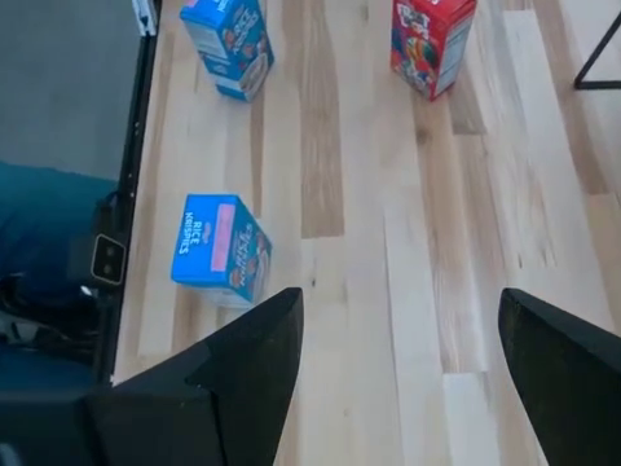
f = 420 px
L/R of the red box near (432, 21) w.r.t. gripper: Right
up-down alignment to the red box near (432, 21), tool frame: Up: 11 cm
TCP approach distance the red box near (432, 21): 36 cm
